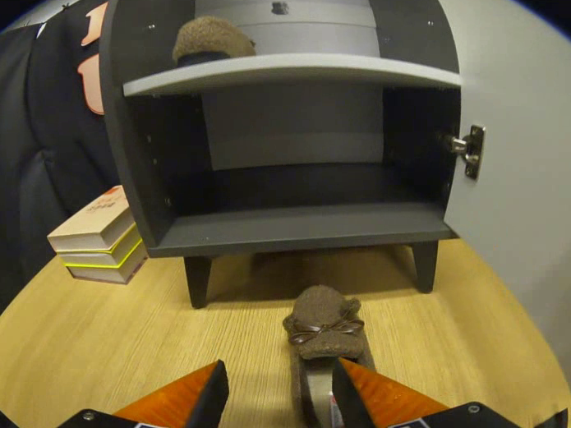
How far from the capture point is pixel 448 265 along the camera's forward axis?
0.374m

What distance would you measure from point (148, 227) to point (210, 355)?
6.76 inches

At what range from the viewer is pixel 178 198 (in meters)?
0.315

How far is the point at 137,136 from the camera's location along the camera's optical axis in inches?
8.65

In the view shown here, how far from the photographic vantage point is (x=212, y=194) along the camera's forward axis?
0.370 meters

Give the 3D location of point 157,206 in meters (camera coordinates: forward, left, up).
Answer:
(0.259, 0.133, 0.013)

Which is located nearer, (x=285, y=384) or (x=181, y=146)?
(x=285, y=384)

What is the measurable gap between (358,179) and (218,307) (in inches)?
11.49

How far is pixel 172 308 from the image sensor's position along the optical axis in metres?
0.315

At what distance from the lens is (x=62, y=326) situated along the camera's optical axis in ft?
0.875

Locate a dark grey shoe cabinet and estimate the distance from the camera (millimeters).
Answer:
(303, 232), 266 millimeters

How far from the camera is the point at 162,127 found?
27.0 centimetres

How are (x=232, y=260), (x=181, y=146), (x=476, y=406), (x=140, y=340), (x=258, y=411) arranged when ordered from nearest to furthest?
1. (x=476, y=406)
2. (x=258, y=411)
3. (x=140, y=340)
4. (x=181, y=146)
5. (x=232, y=260)

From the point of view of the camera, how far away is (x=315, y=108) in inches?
16.83

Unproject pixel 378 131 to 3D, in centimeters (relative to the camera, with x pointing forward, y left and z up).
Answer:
(45.1, -16.7, 17.8)

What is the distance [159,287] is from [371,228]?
0.308 metres

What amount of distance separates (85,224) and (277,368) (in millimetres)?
376
